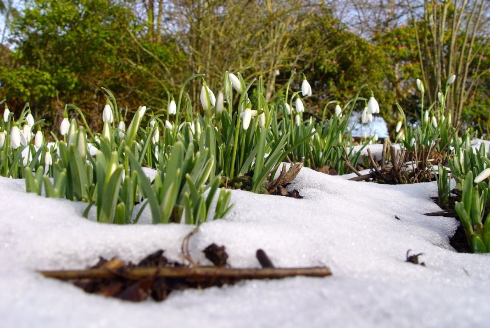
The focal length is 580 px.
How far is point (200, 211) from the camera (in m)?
0.415
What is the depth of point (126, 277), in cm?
34.3
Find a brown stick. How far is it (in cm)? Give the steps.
Location: (192, 272)
Edge pixels: (41, 272), (331, 272)
Size in pixels = 331 − 41 = 290 px
Physical size ≈ 17.5 cm
Distance from the camera = focal length × physical size / size in pixels = 580 × 17.5 / 290 = 35.0 cm
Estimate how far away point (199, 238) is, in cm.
38.6
